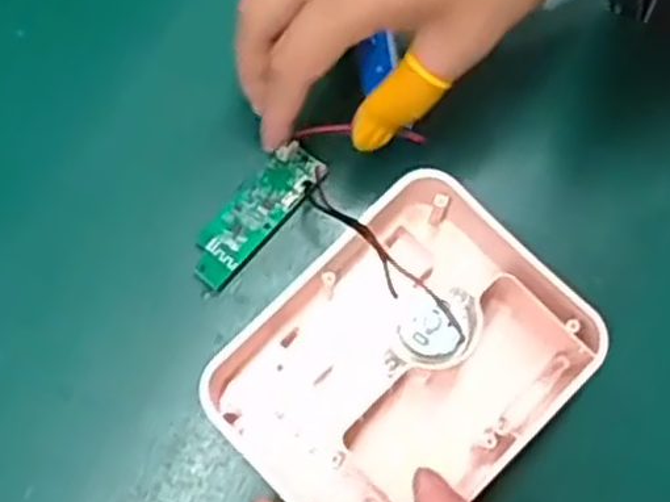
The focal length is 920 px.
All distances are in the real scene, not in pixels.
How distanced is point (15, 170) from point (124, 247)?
0.074 meters

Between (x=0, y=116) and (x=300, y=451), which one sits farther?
(x=0, y=116)

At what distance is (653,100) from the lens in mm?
412

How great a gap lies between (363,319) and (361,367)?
0.019 meters

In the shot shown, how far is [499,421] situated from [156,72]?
10.49 inches

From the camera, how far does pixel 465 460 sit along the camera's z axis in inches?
14.18

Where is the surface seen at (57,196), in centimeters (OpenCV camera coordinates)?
(-15.6, -3.1, 50.5)

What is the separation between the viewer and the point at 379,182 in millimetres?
422

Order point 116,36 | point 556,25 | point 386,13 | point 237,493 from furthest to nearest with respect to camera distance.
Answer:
point 116,36 → point 556,25 → point 237,493 → point 386,13

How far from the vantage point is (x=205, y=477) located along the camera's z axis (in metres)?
0.365

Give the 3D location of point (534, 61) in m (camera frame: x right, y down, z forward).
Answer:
(0.089, -0.085, 0.412)

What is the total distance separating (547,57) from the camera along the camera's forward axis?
16.19 inches

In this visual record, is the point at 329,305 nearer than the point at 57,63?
Yes

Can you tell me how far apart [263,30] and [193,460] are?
171mm

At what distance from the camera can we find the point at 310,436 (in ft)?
1.216

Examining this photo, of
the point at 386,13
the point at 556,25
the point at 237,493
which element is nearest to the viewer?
the point at 386,13

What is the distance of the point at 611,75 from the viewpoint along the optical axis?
0.412m

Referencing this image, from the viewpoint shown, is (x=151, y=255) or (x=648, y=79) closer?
(x=648, y=79)

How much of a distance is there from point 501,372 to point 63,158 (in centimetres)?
27.5

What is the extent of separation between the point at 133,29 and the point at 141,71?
2.3cm

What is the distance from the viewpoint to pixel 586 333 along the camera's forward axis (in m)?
0.339

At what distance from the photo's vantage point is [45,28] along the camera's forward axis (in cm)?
48.2

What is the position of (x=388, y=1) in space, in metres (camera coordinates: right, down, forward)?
(0.018, -0.083, 0.304)
